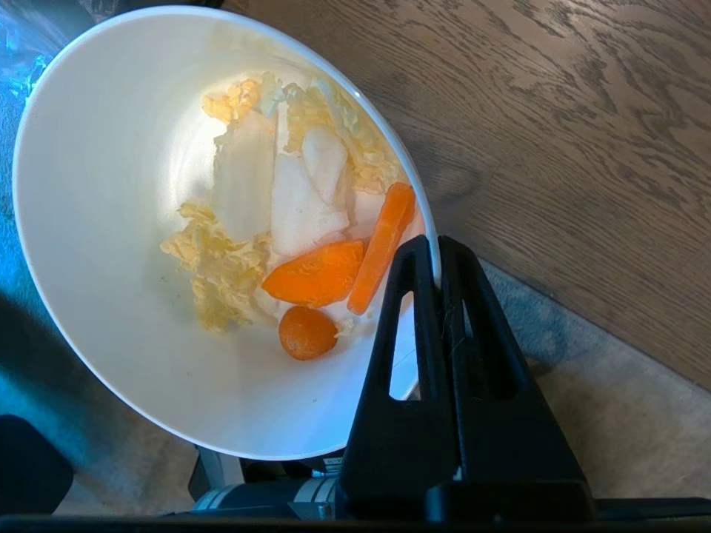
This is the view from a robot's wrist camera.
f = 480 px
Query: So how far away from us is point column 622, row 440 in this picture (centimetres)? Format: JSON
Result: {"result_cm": 78.7}
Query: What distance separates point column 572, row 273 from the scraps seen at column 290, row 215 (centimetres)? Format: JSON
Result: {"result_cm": 63.6}
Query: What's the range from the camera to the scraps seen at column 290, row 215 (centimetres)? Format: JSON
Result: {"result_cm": 16.4}
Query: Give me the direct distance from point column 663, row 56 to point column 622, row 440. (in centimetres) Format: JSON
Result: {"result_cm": 61.5}
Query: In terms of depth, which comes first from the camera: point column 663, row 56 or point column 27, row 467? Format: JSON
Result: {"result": "point column 663, row 56"}
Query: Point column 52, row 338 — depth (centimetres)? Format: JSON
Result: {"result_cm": 104.7}
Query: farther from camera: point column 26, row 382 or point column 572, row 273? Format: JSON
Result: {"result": "point column 26, row 382"}
